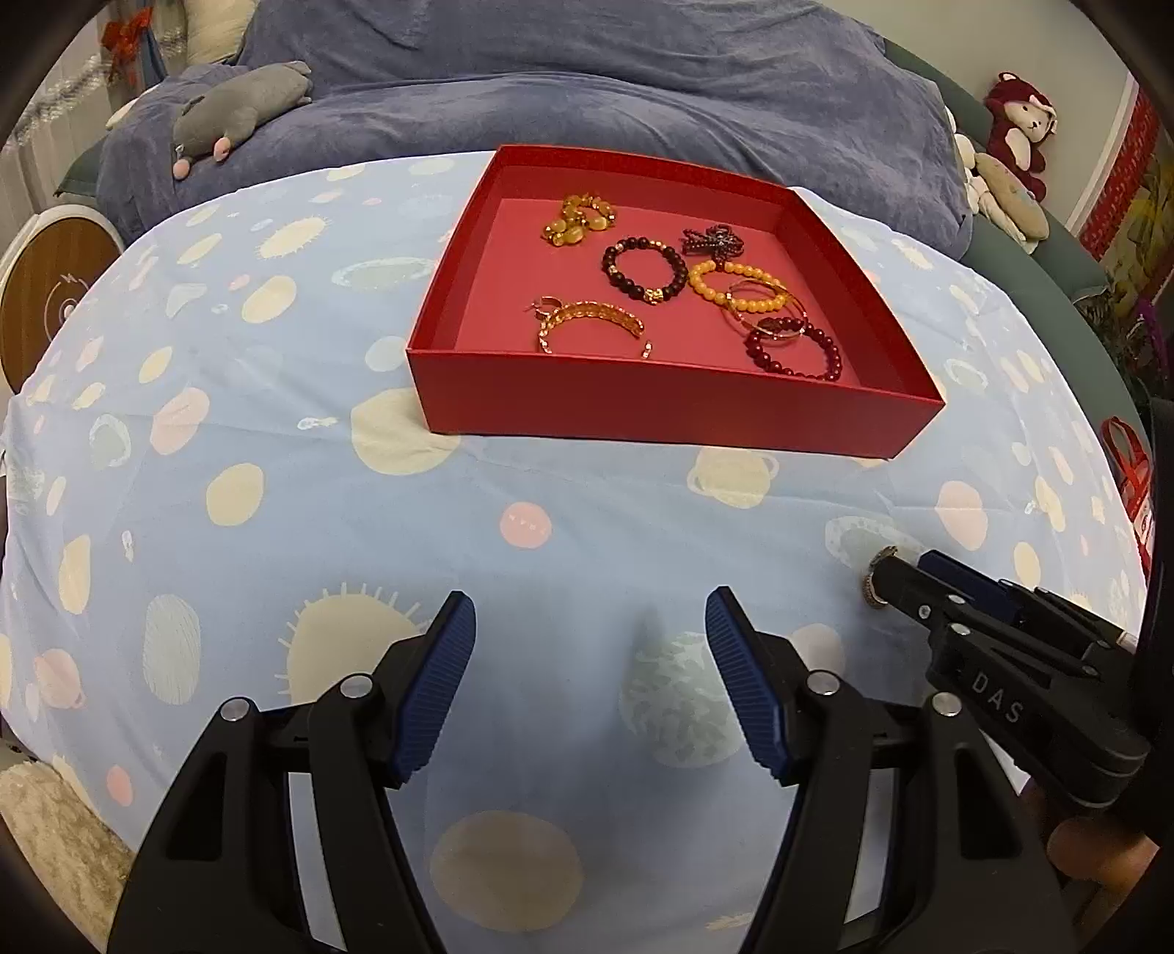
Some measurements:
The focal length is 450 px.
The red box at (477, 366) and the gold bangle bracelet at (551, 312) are 8.8 centimeters apart.
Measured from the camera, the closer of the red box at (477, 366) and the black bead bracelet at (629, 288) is the red box.
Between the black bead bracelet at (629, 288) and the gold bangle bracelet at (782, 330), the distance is 9.9 centimeters.
